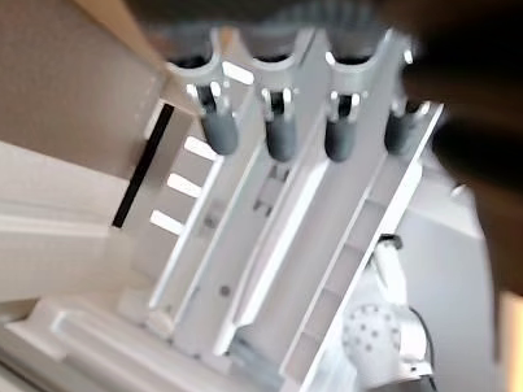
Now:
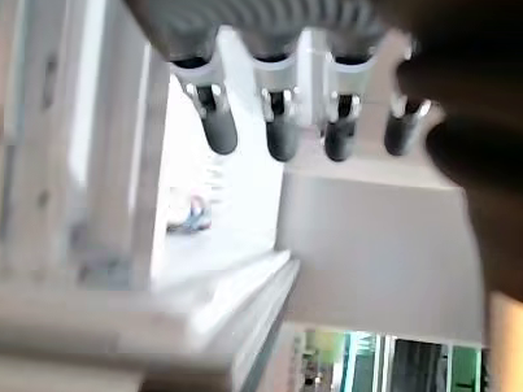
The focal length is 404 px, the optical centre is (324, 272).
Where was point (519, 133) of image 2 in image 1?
on the gripper
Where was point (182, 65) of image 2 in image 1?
on the gripper
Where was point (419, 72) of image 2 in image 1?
on the gripper
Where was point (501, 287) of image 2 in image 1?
on the gripper
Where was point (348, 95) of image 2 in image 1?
on the gripper
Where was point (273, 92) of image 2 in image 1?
on the gripper
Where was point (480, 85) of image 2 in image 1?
on the gripper
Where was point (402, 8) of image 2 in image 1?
on the gripper
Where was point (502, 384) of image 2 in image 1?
on the gripper
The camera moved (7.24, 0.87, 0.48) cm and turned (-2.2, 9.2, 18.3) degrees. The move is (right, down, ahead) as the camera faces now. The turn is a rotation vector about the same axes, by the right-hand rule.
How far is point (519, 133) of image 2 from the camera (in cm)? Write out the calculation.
Same point in image 1: it moves with the camera, so can't triangulate
Depth by eye ≈ 6.1 cm
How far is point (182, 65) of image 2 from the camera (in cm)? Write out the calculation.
Same point in image 1: it moves with the camera, so can't triangulate
Depth by eye ≈ 12.5 cm
